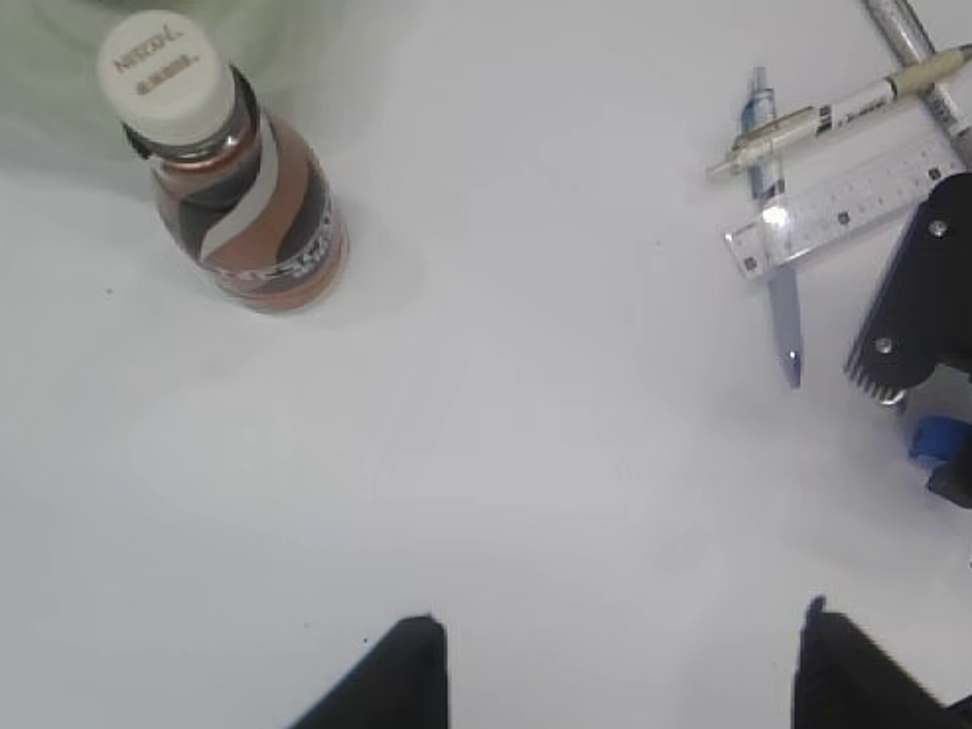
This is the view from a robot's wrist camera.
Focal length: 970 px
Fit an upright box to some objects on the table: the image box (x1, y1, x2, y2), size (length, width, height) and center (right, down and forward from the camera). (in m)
brown glass coffee bottle: [99, 12, 347, 311], [0.047, 0.044, 0.166], [-0.078, -0.052, 0.352] m

